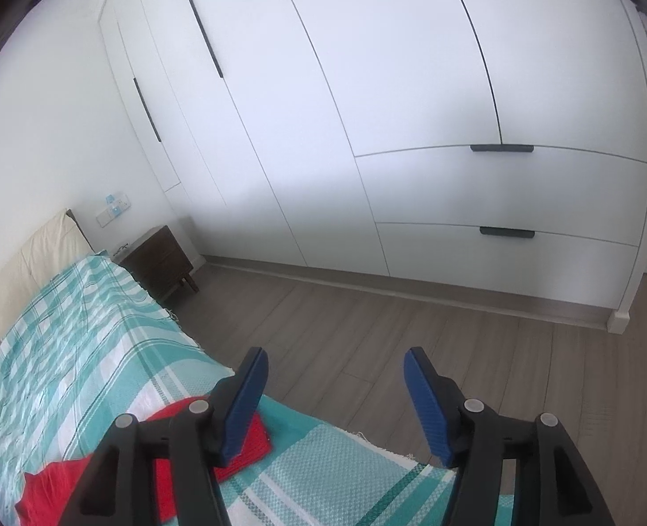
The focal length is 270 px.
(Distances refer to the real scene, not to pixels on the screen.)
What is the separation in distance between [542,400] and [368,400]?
1.598ft

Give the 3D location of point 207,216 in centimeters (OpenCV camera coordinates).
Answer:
(-66.7, -27.5, 146.1)

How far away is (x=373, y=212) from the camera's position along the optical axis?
808 millimetres

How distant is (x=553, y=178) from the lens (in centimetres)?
42.2

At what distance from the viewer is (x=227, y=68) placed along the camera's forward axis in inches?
28.72

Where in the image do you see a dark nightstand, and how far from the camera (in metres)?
(158, 261), 1.366 metres

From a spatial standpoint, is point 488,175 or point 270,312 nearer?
point 488,175

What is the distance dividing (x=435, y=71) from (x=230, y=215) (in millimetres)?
1122

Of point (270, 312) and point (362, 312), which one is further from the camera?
point (270, 312)

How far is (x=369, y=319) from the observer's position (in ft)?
3.040

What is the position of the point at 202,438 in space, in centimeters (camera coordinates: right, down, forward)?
(-3.4, 4.7, 5.8)

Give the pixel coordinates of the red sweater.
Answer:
(65, 491)

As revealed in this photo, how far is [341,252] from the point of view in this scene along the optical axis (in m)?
1.010

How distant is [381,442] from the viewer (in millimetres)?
571

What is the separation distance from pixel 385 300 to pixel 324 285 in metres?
0.305

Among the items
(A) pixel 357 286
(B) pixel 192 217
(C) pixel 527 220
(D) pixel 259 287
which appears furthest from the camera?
(B) pixel 192 217

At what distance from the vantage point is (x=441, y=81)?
45.6cm

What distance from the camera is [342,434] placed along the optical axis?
6.80 inches

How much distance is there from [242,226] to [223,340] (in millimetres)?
551
